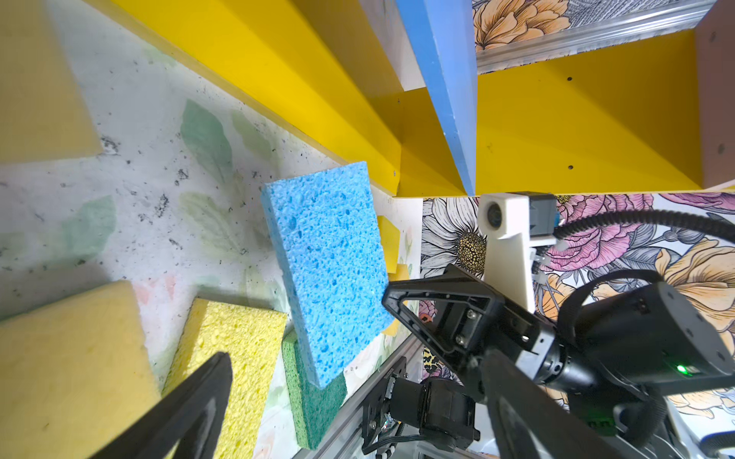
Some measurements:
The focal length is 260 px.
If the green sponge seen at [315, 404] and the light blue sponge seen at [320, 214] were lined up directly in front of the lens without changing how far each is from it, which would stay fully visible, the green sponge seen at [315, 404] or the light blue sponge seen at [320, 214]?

The light blue sponge

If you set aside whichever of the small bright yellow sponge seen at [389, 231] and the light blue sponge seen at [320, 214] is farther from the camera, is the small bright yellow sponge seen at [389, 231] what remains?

No

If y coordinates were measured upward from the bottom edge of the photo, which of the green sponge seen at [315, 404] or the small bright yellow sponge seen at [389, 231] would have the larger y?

The small bright yellow sponge

